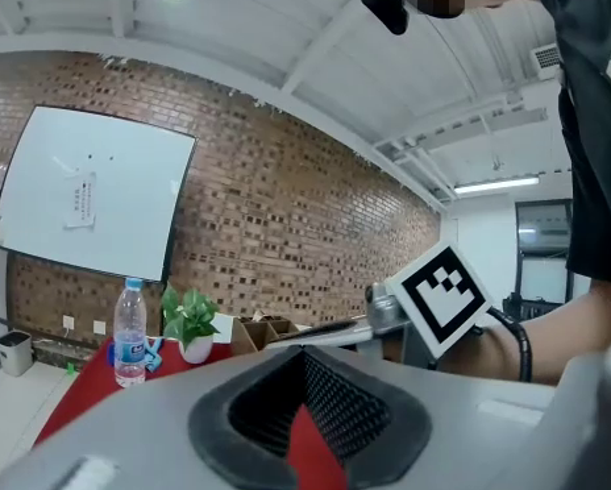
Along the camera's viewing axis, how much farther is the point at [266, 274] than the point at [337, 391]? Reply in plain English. 5.1 feet behind.
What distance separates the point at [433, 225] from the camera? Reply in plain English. Maybe 10.8 feet.
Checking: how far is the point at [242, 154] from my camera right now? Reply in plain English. It's roughly 5.1 feet from the lens.
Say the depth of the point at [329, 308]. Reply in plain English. Depth: 6.5 feet.
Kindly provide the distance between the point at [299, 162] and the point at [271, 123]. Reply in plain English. The distance is about 1.5 feet.
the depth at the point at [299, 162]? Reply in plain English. That's 6.0 feet.
